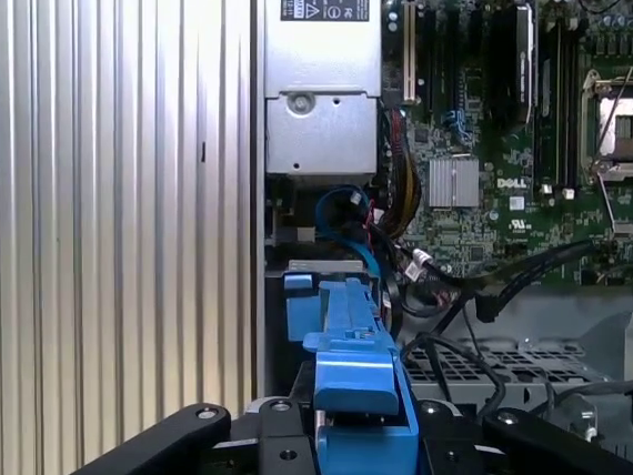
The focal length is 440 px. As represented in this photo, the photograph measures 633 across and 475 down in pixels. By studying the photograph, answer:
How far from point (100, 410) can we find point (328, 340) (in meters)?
0.378

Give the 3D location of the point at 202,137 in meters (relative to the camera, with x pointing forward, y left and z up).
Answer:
(0.413, 0.107, 0.095)

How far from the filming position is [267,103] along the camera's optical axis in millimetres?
247

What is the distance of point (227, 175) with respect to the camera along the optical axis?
0.414 m

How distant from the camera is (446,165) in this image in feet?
1.274

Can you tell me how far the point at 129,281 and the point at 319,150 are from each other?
0.258 metres

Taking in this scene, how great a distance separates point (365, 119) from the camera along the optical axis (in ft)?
0.817

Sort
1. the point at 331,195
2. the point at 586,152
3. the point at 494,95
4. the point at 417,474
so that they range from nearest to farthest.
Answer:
the point at 417,474 → the point at 331,195 → the point at 494,95 → the point at 586,152

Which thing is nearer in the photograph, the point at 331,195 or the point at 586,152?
the point at 331,195

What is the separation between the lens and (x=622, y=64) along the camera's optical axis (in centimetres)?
39.0

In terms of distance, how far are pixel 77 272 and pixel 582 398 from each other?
0.424 meters

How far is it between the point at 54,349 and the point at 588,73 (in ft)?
1.816

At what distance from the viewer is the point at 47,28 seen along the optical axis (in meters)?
0.408

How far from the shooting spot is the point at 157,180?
0.412 m

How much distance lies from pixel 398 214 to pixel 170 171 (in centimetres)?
22.0

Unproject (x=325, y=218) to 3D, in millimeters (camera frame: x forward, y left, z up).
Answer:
(327, -7, 14)

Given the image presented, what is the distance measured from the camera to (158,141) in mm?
412

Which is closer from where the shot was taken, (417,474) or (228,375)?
(417,474)

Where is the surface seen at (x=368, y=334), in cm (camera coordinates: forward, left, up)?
(14.2, -1.7, -3.2)

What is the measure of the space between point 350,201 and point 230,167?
144 mm

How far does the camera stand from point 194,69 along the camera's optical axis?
1.350 ft

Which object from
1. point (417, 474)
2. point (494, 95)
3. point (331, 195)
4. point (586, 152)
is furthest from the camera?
point (586, 152)

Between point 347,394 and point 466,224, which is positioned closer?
point 347,394
